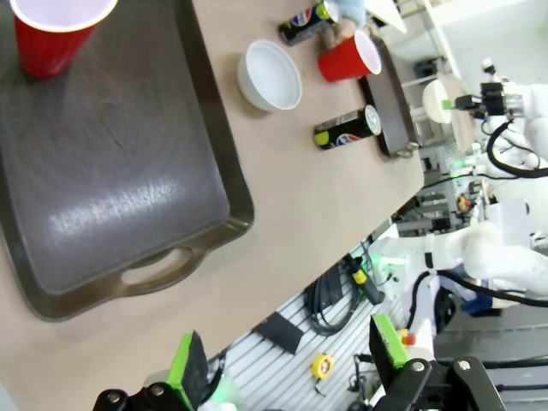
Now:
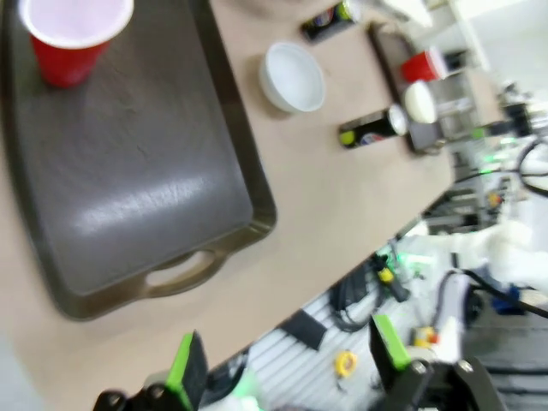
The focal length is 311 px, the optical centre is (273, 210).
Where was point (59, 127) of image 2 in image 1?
[36, 118]
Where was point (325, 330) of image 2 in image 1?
[302, 333]
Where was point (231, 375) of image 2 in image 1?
[209, 381]
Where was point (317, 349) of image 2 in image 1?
[294, 353]
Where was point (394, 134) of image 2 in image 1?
[369, 134]
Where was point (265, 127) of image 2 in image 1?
[243, 125]
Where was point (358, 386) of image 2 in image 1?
[336, 389]
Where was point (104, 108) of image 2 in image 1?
[83, 100]
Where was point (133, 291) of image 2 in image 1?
[108, 289]
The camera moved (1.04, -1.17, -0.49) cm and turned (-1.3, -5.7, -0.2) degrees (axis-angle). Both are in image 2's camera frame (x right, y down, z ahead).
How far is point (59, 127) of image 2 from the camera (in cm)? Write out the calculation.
Match in image 1: (36, 118)
Lens distortion: too large to triangulate
Depth ≈ 25.4 cm
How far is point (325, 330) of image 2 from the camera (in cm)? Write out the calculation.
Match in image 1: (302, 333)
Lens distortion: too large to triangulate
Depth ≈ 65.7 cm
